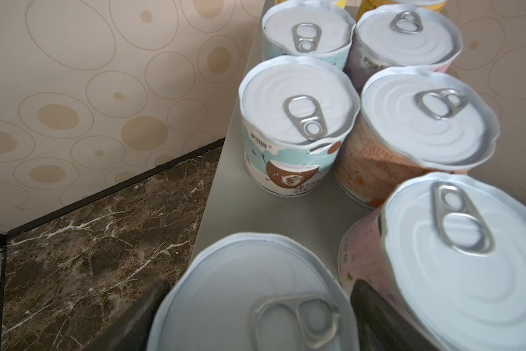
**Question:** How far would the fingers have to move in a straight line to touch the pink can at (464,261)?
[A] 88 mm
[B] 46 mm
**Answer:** [A]

